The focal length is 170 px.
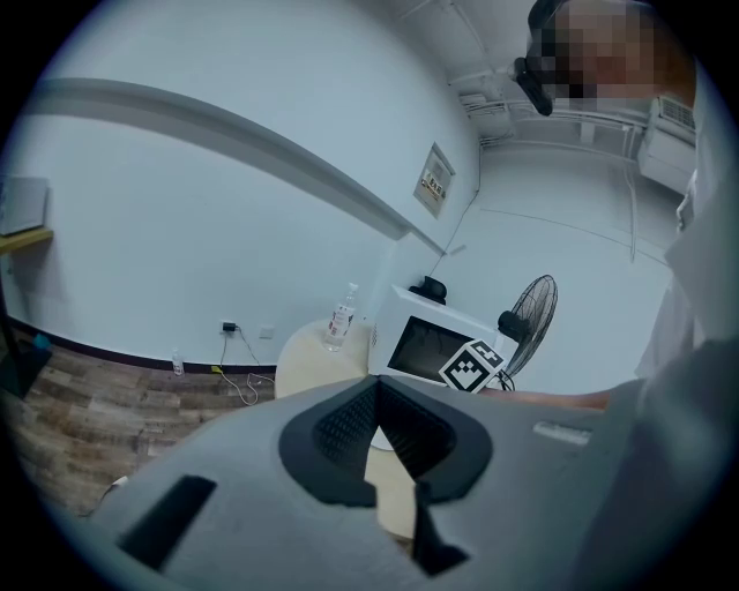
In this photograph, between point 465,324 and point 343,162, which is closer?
point 465,324

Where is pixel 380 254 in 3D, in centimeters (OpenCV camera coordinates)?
(6.8, -32.4, 145.1)

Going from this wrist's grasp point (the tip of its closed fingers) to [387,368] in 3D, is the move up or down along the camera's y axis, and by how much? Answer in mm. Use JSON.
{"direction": "down", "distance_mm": 162}

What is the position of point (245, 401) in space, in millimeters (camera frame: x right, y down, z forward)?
(-794, 680, 841)

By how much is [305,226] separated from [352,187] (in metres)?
0.399

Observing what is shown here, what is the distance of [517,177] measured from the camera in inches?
55.24

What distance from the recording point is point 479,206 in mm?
1704

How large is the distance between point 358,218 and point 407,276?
0.714m

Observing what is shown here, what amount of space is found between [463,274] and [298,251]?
1.604 meters

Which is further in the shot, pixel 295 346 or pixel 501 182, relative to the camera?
pixel 501 182

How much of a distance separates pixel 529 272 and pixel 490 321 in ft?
1.976

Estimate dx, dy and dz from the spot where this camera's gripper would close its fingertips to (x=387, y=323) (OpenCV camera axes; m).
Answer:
(0.033, 0.032, 0.360)

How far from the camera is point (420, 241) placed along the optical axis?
1.568m

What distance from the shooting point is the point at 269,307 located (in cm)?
102.0

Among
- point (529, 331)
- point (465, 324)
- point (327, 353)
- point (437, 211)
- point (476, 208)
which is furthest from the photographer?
point (476, 208)

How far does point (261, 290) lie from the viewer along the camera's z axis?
0.954 m

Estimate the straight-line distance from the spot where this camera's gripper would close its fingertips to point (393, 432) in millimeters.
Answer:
38

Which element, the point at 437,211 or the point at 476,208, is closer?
the point at 437,211

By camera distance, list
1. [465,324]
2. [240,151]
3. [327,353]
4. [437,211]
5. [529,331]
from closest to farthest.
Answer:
[465,324]
[327,353]
[240,151]
[529,331]
[437,211]

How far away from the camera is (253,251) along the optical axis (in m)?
0.853

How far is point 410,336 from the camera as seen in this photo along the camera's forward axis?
0.453 metres

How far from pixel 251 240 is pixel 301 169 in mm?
504

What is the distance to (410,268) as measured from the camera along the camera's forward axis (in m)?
1.617

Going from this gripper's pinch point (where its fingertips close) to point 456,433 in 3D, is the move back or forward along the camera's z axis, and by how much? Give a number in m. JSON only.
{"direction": "back", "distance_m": 0.059}

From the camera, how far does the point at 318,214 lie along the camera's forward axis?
101.2 centimetres

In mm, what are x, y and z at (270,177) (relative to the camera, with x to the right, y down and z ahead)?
(-552, -629, 765)

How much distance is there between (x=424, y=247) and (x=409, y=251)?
8.03 inches
